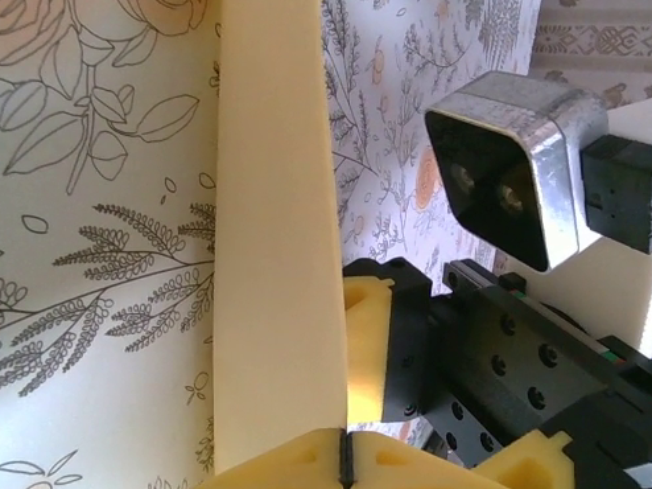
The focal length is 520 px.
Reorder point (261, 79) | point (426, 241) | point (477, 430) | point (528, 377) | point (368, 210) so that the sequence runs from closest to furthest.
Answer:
point (261, 79) → point (528, 377) → point (477, 430) → point (368, 210) → point (426, 241)

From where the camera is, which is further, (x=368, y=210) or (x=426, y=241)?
(x=426, y=241)

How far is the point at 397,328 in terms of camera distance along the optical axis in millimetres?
169

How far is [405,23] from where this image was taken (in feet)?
0.773

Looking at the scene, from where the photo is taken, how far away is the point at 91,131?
4.04 inches

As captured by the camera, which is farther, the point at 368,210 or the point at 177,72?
the point at 368,210

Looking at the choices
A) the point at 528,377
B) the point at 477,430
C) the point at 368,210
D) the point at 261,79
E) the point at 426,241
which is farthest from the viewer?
the point at 426,241

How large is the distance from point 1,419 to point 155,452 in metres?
0.049

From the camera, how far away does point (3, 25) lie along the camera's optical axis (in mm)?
85

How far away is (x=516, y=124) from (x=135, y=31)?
83 millimetres

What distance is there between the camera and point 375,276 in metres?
0.179

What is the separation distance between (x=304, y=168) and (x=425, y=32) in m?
0.191

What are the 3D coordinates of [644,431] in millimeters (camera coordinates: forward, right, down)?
(110, 71, 42)

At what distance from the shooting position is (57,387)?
10.5 centimetres

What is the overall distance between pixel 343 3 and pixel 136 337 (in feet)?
0.434

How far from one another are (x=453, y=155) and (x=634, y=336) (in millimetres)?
69

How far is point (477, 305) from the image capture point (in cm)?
16.4

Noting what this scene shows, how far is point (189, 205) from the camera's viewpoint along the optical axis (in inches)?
5.16

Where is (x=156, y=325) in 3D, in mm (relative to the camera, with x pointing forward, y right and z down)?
(129, -42, 20)

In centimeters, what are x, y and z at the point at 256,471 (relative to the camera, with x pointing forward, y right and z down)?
(7.3, -1.0, 3.3)

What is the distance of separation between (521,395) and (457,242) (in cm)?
28.1

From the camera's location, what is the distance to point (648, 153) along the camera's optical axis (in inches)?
4.10

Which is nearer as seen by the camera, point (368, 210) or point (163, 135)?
point (163, 135)
